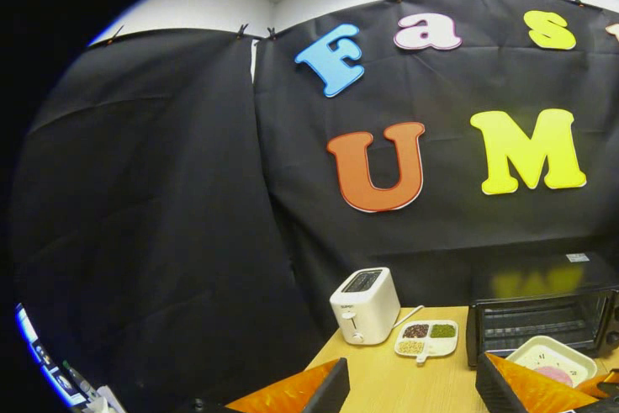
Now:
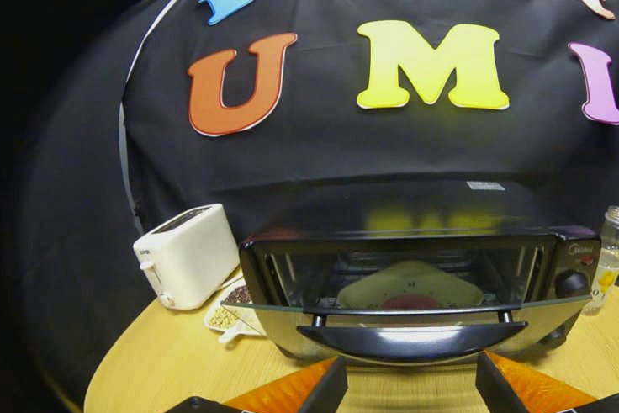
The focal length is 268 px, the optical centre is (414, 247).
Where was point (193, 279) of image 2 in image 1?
[381, 323]
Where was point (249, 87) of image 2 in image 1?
[394, 172]
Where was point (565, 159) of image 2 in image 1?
out of view
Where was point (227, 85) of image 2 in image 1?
[372, 167]
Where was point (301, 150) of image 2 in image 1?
[444, 226]
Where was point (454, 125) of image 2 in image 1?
[549, 202]
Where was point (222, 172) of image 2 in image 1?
[377, 240]
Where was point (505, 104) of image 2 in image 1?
[583, 182]
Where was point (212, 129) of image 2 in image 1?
[367, 206]
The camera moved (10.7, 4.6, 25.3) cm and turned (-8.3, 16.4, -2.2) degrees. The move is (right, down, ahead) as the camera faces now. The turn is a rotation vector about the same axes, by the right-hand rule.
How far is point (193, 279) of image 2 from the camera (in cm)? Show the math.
In image 1: (381, 323)
Lens distortion: too large to triangulate
Depth ≈ 32.6 cm
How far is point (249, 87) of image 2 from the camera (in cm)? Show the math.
In image 1: (394, 172)
Lens distortion: too large to triangulate
Depth ≈ 40.2 cm
